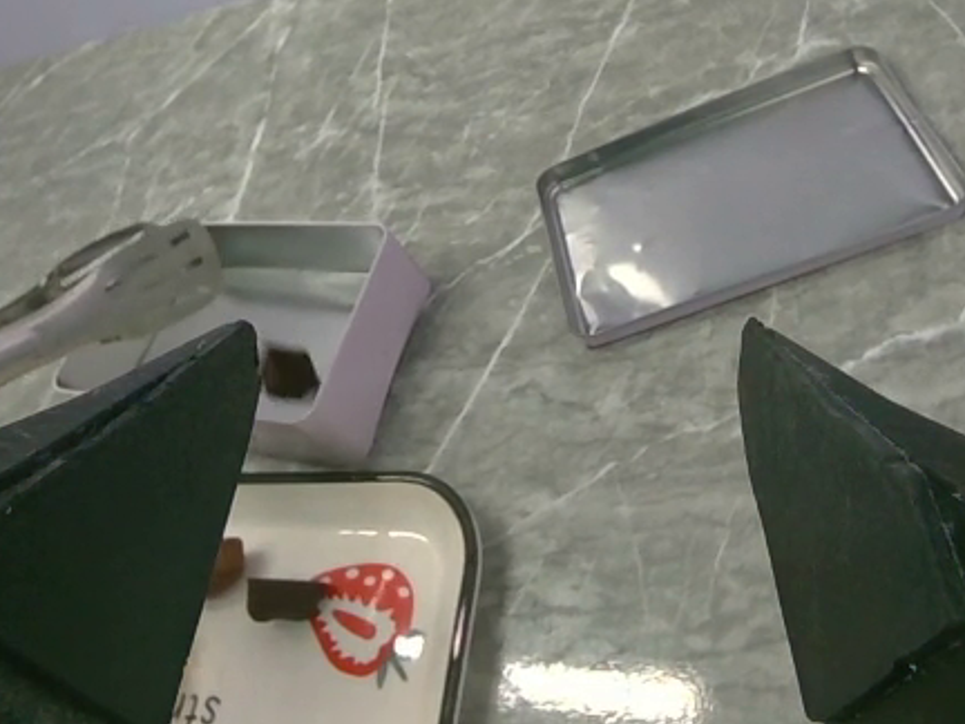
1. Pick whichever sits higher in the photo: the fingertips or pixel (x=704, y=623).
the fingertips
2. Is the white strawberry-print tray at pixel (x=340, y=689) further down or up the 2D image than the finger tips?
down
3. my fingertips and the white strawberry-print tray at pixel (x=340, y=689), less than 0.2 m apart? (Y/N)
N
